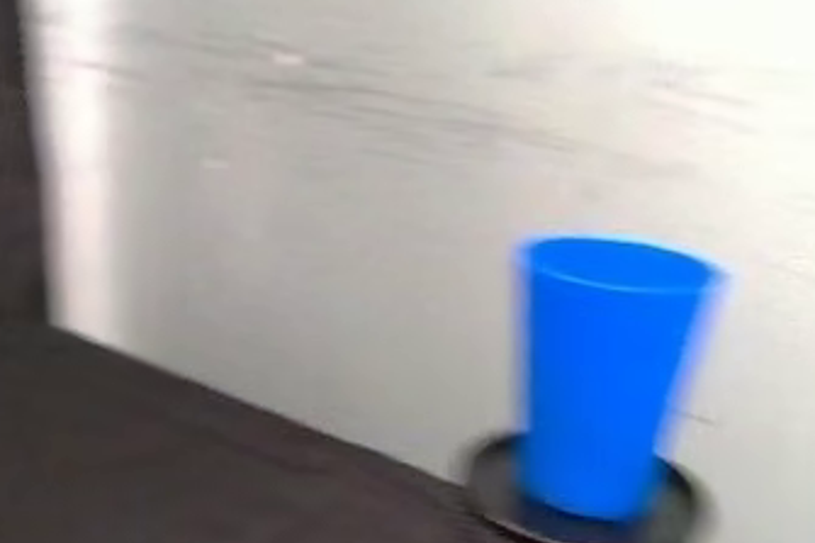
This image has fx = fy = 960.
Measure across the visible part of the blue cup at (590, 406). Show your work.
Real size ~ 9.5 cm
Opposite edges: (570, 511), (624, 241)
Size in pixels = sqrt((624 - 570)**2 + (511 - 241)**2) = 275 px
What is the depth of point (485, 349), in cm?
82.6
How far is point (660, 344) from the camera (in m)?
0.28
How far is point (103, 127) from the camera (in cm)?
104.0
